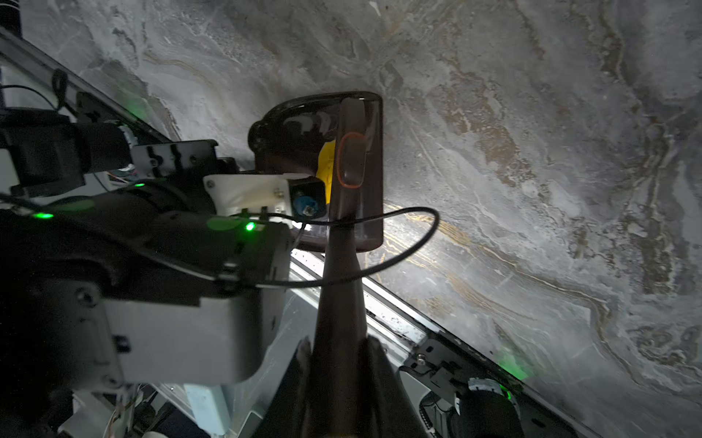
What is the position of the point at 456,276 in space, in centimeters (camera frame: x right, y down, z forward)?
(13.6, 6.8, 28.2)

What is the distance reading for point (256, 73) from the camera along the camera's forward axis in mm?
287

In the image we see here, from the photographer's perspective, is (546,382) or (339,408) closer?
(339,408)

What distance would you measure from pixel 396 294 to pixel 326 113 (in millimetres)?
221

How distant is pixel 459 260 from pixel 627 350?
177 millimetres

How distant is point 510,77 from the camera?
21.5 cm

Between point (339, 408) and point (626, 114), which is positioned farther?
point (626, 114)

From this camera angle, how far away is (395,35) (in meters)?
0.233

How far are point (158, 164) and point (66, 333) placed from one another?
13.6cm

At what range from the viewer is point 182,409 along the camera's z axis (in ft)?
1.942

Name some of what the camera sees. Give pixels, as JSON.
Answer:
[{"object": "yellow paper scrap", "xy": [324, 163]}, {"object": "dark brown brush", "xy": [353, 158]}]

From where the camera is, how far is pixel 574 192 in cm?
22.4

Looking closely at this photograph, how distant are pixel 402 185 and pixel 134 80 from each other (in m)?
0.396

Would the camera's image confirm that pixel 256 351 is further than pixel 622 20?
No

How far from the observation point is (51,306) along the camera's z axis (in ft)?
0.290

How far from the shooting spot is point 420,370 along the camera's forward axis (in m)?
0.314

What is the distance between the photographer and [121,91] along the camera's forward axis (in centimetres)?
36.1

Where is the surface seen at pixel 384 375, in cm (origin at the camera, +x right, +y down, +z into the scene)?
(1.4, 4.4, 7.1)
